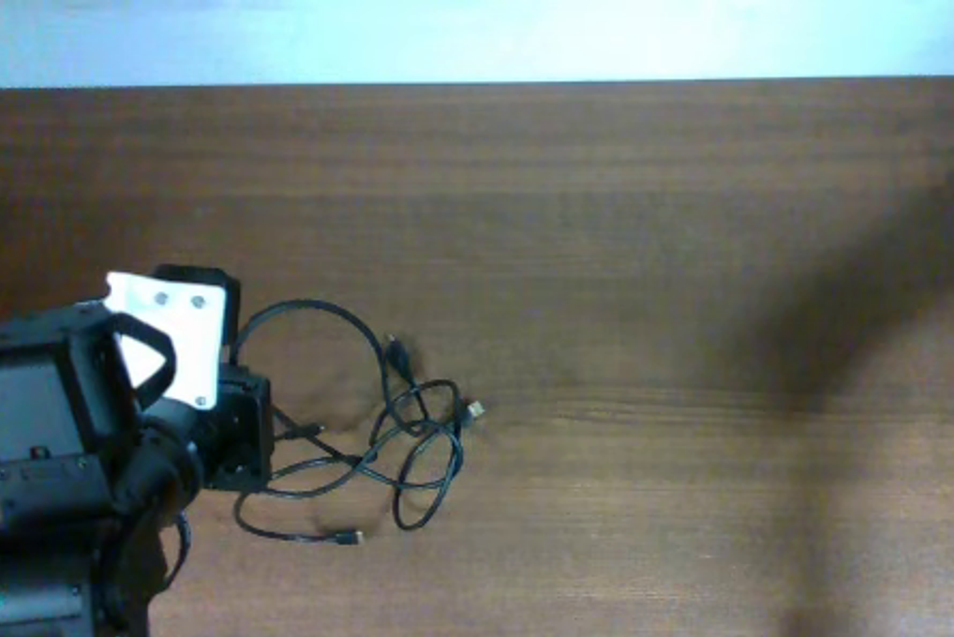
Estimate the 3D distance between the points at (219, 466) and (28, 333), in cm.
15.0
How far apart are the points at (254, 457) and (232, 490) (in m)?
0.027
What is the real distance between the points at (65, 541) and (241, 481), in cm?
17.0
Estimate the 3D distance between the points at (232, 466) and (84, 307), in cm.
13.3
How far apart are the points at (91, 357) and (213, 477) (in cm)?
14.5
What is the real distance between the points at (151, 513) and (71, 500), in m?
0.035
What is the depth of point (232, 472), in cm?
57.3
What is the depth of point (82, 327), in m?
0.446
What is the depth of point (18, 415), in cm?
42.8
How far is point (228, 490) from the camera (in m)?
0.578
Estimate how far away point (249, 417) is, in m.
0.558
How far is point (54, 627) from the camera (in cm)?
39.5
